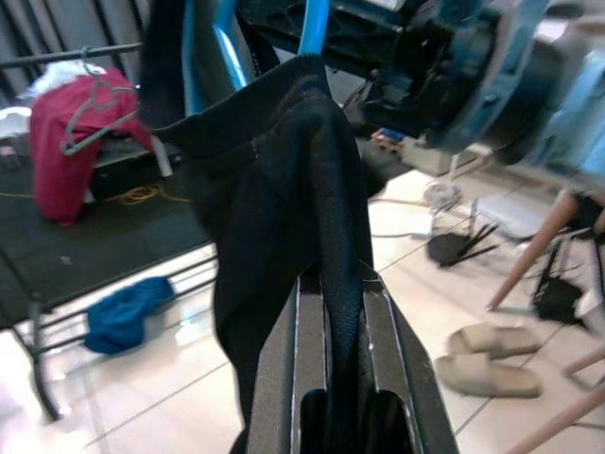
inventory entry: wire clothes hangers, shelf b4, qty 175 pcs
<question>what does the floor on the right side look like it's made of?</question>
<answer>it looks like glossy, light-coloured tiles.</answer>
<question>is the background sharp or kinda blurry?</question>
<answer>kinda blurry</answer>
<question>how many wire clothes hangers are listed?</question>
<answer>175 pcs</answer>
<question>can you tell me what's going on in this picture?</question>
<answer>a gripper is holding a piece of black fabric near a blue hanger-like shape, with a robot arm, a clothes rack and a pair of slippers in the room behind.</answer>
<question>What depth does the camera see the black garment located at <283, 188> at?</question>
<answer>127 millimetres.</answer>
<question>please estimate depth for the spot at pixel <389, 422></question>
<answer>Roughly 65 millimetres from the viewpoint.</answer>
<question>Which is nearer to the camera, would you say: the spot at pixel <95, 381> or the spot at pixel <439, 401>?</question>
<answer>Should be the spot at pixel <439, 401>.</answer>
